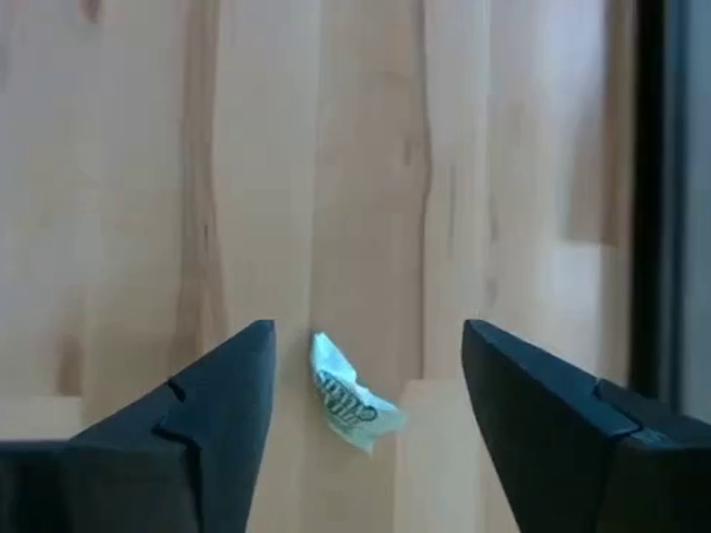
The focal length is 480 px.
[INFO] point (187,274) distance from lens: 19 cm
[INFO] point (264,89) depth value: 20 cm
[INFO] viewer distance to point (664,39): 27 cm
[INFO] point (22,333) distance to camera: 17 cm
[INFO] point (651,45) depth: 28 cm
